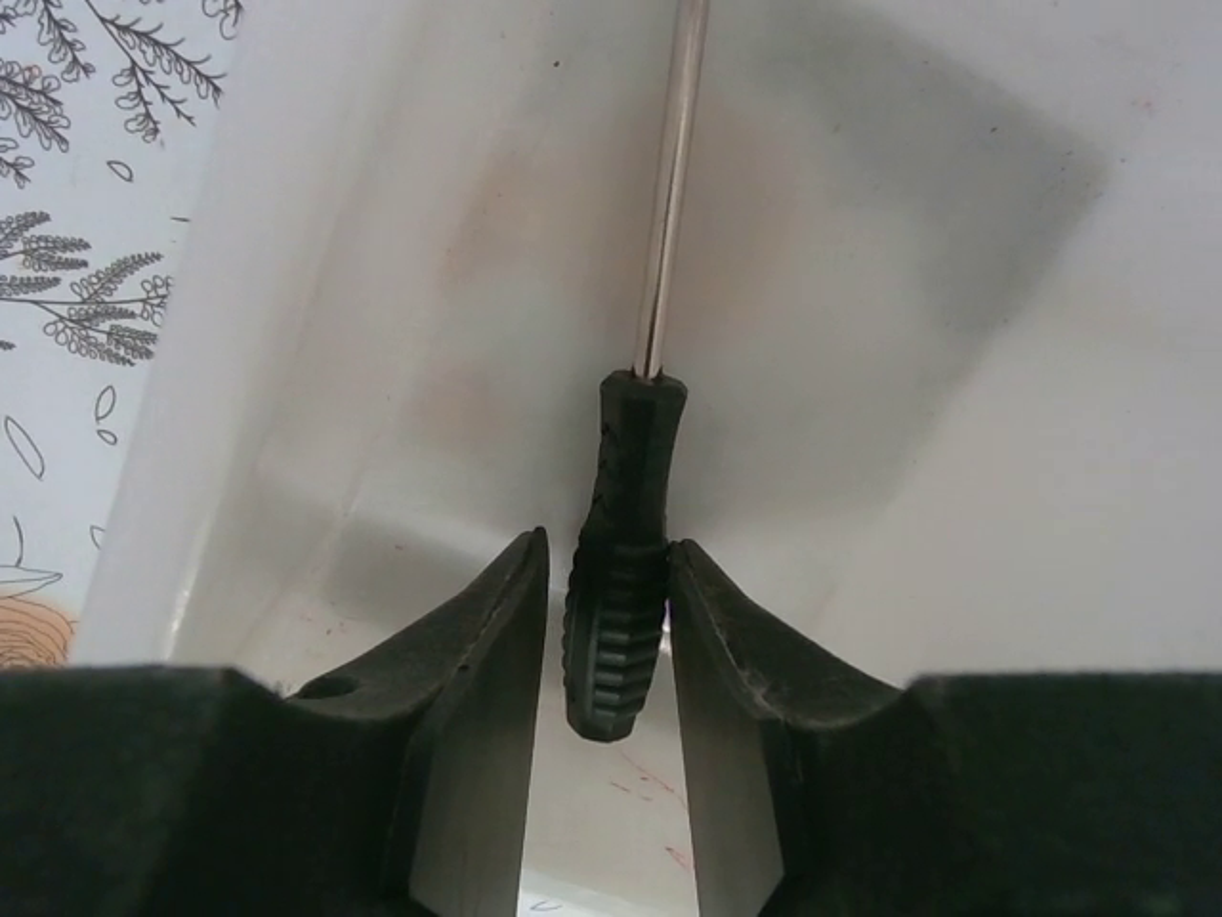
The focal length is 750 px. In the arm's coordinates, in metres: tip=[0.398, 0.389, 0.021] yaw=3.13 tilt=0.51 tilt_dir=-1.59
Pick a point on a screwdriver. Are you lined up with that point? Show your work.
Screwdriver: at (623, 554)
Where the gripper would land: (606, 551)
Offset right in the picture ~ 0.004 m
Offset up in the picture ~ 0.004 m
Picture right, in the arm's axes = (cos(yaw), sin(yaw)) = (cos(3.13), sin(3.13)) = (-1.000, 0.012)
Picture up, in the arm's axes = (-sin(yaw), cos(yaw)) = (-0.012, -1.000)
Move = offset right * picture right + offset up * picture up = 0.004 * (-1.000, 0.012) + 0.004 * (-0.012, -1.000) = (-0.004, -0.004) m
Goal = tip + move = (0.398, 0.389) + (-0.004, -0.004) = (0.394, 0.385) m
Distance to move = sqrt((-0.004)**2 + (-0.004)**2) = 0.006 m
Lined up (within 0.02 m)? 0.006 < 0.02, so yes
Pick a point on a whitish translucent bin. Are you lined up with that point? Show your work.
Whitish translucent bin: at (917, 383)
Where the gripper would land: (606, 551)
Offset right in the picture ~ 0.061 m
Offset up in the picture ~ 0.033 m
Picture right, in the arm's axes = (cos(yaw), sin(yaw)) = (cos(3.13), sin(3.13)) = (-1.000, 0.012)
Picture up, in the arm's axes = (-sin(yaw), cos(yaw)) = (-0.012, -1.000)
Move = offset right * picture right + offset up * picture up = 0.061 * (-1.000, 0.012) + 0.033 * (-0.012, -1.000) = (-0.061, -0.032) m
Goal = tip + move = (0.398, 0.389) + (-0.061, -0.032) = (0.337, 0.357) m
Distance to move = sqrt((-0.061)**2 + (-0.032)**2) = 0.069 m
Lined up (within 0.02 m)? 0.069 >= 0.02, so no
